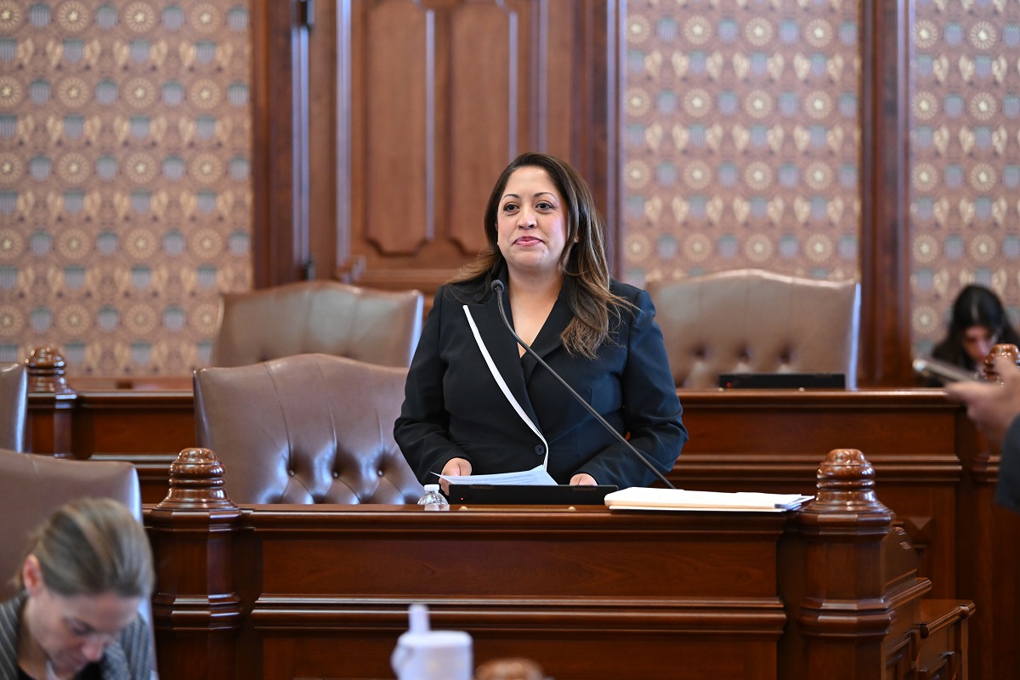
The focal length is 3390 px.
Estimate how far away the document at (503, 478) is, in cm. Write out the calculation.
Edge pixels: (436, 474), (549, 474)
True span ≈ 22.3 cm
Apparent span = 549 - 436 = 113 px
Distance from the camera = focal length × true span / apparent span = 3390 × 22.3 / 113 = 669.0 cm
